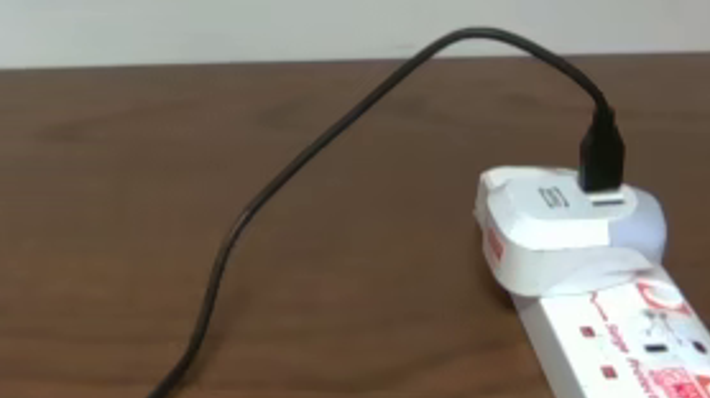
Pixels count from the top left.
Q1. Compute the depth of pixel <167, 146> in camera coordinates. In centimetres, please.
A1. About 49.6 centimetres.

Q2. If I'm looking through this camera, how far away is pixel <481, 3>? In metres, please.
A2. About 0.600 metres.

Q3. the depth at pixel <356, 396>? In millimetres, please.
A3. About 329 millimetres.

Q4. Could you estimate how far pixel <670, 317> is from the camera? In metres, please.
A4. About 0.336 metres.

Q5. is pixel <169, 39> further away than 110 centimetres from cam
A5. No.

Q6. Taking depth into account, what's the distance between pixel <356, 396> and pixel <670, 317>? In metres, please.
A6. About 0.126 metres.

